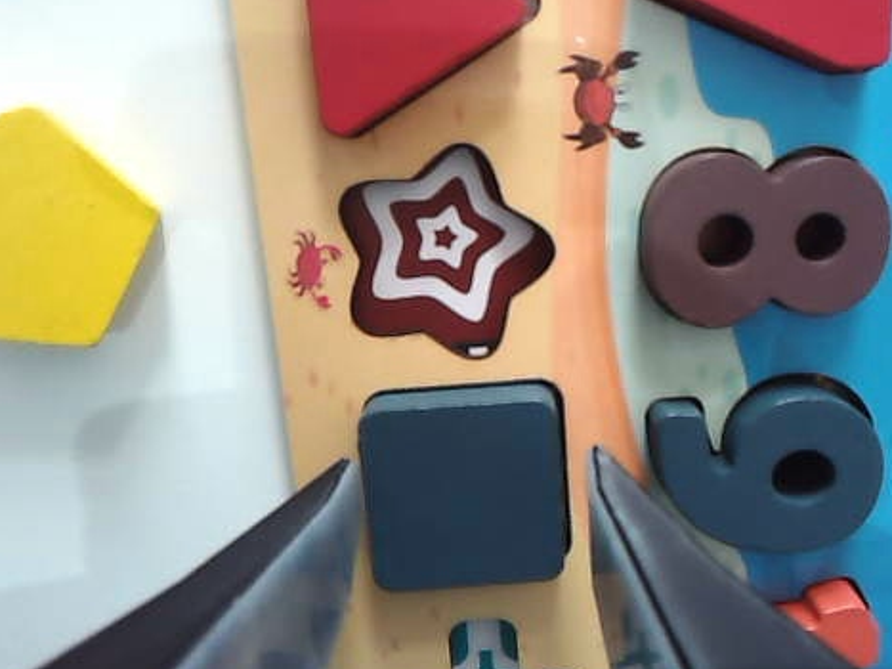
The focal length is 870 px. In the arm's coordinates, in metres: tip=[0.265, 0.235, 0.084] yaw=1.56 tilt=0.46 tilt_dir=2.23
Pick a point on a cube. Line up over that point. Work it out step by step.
Cube: pixel (465, 484)
Going straight down, the gripper lands at: (470, 478)
Error right in the picture ≈ -0.001 m
Error up in the picture ≈ -0.002 m
Picture right, in the arm's axes = (cos(yaw), sin(yaw)) = (cos(1.56), sin(1.56)) = (0.011, 1.000)
Picture up, in the arm's axes = (-sin(yaw), cos(yaw)) = (-1.000, 0.011)
Move = error right × picture right + error up × picture up = -0.001 × (0.011, 1.000) + (-0.002) × (-1.000, 0.011) = (0.002, -0.001) m
Goal = tip + move = (0.265, 0.235) + (0.002, -0.001) = (0.267, 0.234) m
Length of the move = √(0.002² + (-0.001)²) = 0.002 m
Lined up already (within 0.02 m)? 0.002 < 0.02, so yes
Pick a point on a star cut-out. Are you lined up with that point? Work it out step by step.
Star cut-out: pixel (446, 239)
Going straight down, the gripper lands at: (470, 478)
Error right in the picture ≈ -0.002 m
Error up in the picture ≈ 0.036 m
Picture right, in the arm's axes = (cos(yaw), sin(yaw)) = (cos(1.56), sin(1.56)) = (0.011, 1.000)
Picture up, in the arm's axes = (-sin(yaw), cos(yaw)) = (-1.000, 0.011)
Move = error right × picture right + error up × picture up = -0.002 × (0.011, 1.000) + 0.036 × (-1.000, 0.011) = (-0.036, -0.002) m
Goal = tip + move = (0.265, 0.235) + (-0.036, -0.002) = (0.229, 0.233) m
Length of the move = √((-0.036)² + (-0.002)²) = 0.036 m
Lined up (within 0.02 m)? 0.036 ≥ 0.02, so no
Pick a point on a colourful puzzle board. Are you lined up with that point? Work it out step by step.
Colourful puzzle board: pixel (274, 100)
Going straight down, the gripper lands at: (470, 478)
Error right in the picture ≈ -0.030 m
Error up in the picture ≈ 0.056 m
Picture right, in the arm's axes = (cos(yaw), sin(yaw)) = (cos(1.56), sin(1.56)) = (0.011, 1.000)
Picture up, in the arm's axes = (-sin(yaw), cos(yaw)) = (-1.000, 0.011)
Move = error right × picture right + error up × picture up = -0.030 × (0.011, 1.000) + 0.056 × (-1.000, 0.011) = (-0.056, -0.029) m
Goal = tip + move = (0.265, 0.235) + (-0.056, -0.029) = (0.209, 0.206) m
Length of the move = √((-0.056)² + (-0.029)²) = 0.063 m
Lined up (within 0.02 m)? 0.063 ≥ 0.02, so no
